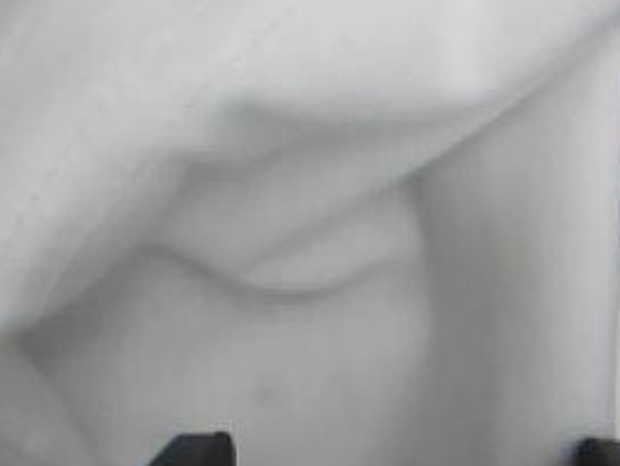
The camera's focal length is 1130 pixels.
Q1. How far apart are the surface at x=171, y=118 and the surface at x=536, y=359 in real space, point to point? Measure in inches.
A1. It's about 1.9 inches.

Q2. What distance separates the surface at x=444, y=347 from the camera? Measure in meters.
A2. Estimated at 0.139 meters.

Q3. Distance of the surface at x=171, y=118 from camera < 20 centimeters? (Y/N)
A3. Y.

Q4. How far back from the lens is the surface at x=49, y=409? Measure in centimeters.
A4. It's roughly 14.3 centimeters from the lens.

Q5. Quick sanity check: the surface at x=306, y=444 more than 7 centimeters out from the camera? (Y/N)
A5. Y.

